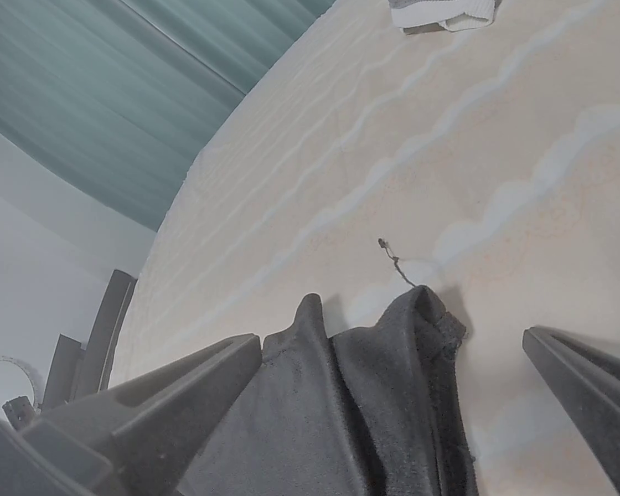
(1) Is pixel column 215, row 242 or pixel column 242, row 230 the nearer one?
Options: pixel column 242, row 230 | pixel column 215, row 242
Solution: pixel column 242, row 230
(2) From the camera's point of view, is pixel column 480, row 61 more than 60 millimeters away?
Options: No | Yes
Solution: Yes
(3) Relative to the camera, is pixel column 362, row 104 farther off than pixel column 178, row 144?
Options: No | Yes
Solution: No
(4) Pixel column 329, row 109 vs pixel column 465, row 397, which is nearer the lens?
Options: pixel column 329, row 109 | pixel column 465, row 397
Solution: pixel column 465, row 397
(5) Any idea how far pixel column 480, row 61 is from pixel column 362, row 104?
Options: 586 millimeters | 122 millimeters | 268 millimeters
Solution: 122 millimeters
